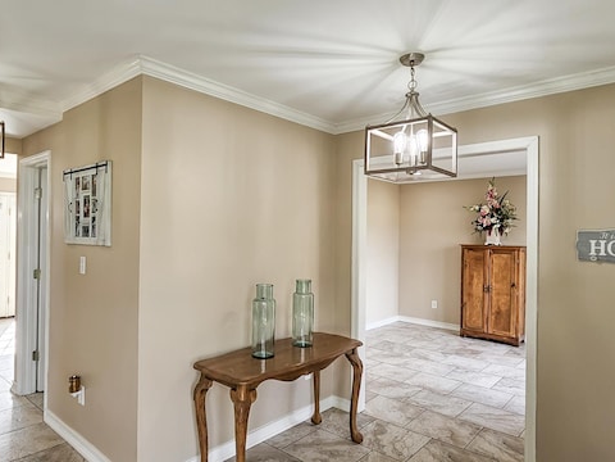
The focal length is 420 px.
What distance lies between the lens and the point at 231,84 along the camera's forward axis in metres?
2.65

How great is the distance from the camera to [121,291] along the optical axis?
240 cm

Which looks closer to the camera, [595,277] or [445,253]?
[595,277]

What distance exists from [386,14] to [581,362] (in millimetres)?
2229

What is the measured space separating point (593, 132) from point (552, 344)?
4.16 feet

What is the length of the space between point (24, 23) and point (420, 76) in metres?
2.08

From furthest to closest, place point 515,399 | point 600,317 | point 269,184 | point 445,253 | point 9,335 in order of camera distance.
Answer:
point 445,253 > point 9,335 > point 515,399 > point 269,184 > point 600,317

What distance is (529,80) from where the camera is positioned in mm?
2655

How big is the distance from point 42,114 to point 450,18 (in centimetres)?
272

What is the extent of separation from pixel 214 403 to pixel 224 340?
0.40 metres

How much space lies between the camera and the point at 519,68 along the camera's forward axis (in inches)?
97.3

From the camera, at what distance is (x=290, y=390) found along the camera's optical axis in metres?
3.26

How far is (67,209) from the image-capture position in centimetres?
286

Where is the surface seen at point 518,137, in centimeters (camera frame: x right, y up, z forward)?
(135, 60, 282)

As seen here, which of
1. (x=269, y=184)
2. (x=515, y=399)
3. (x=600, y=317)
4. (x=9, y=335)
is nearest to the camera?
(x=600, y=317)

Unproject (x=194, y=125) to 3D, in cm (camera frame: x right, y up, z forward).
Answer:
(-70, 65, 256)

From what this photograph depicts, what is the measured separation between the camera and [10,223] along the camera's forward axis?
673 centimetres

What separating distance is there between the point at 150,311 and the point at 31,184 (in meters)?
2.14

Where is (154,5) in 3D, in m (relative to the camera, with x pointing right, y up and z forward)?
(-0.64, 0.93, 1.71)

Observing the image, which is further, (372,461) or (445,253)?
(445,253)

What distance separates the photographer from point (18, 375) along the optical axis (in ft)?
11.8

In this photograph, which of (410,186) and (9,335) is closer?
(9,335)

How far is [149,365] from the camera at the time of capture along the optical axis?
7.64ft
